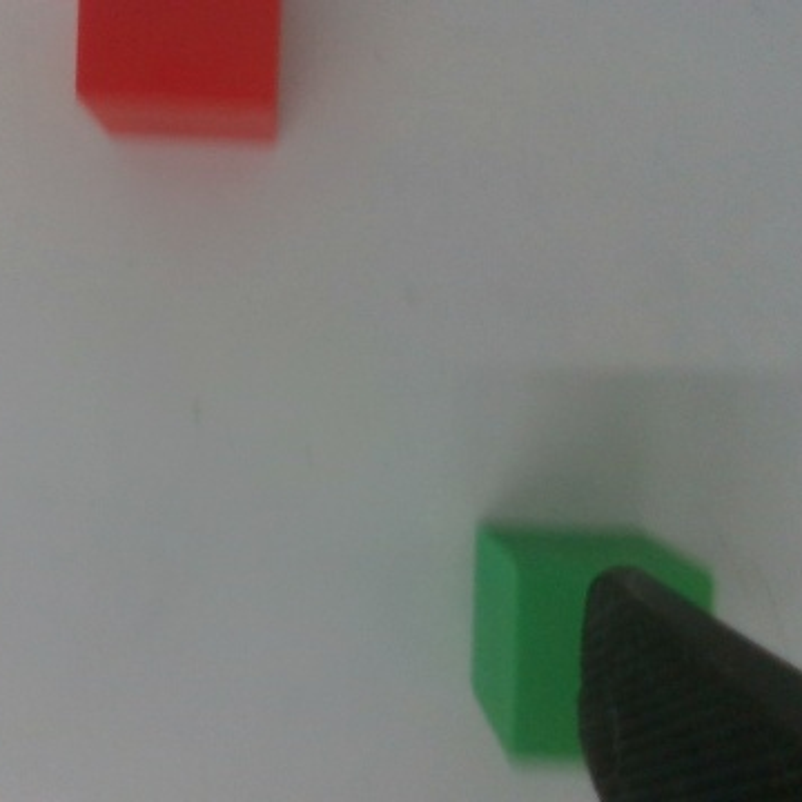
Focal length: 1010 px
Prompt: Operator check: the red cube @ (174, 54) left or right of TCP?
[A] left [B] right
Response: [A] left

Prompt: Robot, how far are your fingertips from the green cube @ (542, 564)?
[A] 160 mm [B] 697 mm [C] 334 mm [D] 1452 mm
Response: [A] 160 mm

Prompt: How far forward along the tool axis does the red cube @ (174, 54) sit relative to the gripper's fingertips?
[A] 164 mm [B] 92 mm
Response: [A] 164 mm

